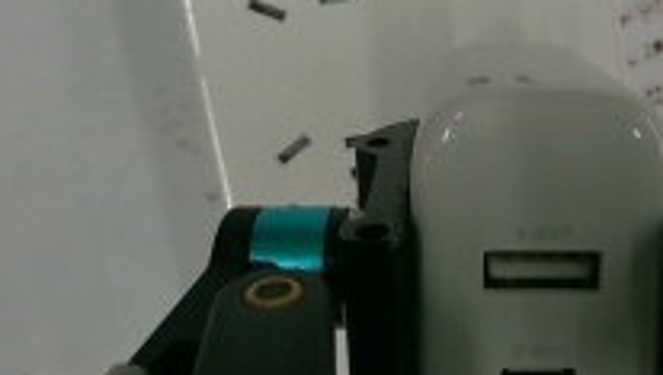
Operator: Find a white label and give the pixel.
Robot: no white label visible
